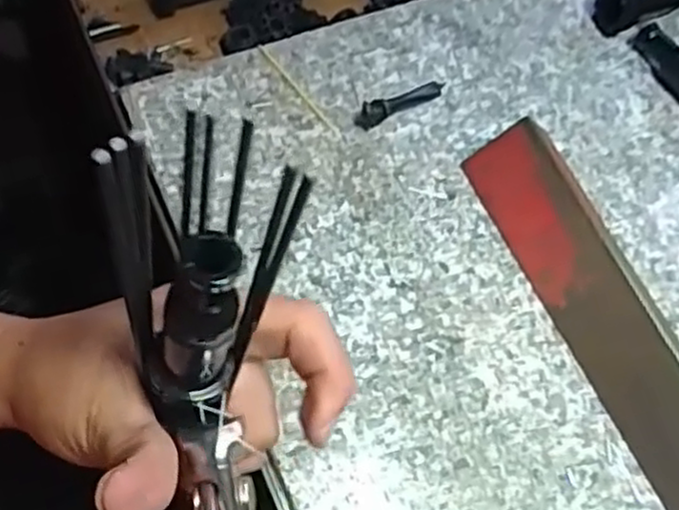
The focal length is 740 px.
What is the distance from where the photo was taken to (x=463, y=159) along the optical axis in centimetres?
40.4

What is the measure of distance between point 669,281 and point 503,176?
0.10 m

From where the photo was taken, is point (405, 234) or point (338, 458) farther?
point (405, 234)

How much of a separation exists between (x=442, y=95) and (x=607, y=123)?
8.8 cm

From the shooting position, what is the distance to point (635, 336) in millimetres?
353

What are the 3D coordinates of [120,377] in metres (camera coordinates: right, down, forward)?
(-0.066, 0.036, 0.213)

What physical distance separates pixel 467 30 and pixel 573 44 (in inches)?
2.28

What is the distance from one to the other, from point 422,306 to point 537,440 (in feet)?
0.26

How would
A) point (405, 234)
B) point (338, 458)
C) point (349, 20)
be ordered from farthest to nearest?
1. point (349, 20)
2. point (405, 234)
3. point (338, 458)

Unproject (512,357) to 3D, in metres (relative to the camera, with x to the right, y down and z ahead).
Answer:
(0.077, 0.050, 0.361)

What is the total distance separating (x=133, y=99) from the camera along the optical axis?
38.2cm

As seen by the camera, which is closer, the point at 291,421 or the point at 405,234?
the point at 291,421

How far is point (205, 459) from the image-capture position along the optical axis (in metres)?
0.20

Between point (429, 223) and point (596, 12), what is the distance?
16.1cm

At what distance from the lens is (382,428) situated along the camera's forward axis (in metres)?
0.33

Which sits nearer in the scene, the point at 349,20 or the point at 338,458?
the point at 338,458

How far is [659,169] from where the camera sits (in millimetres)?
428

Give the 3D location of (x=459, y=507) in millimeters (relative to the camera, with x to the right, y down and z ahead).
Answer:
(51, 111, 322)

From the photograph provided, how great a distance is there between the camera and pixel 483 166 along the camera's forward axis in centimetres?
39.4

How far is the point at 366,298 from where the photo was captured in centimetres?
35.7

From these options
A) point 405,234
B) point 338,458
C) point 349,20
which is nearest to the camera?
point 338,458

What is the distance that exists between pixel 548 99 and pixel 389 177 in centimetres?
10.1

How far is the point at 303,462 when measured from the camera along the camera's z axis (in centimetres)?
31.4
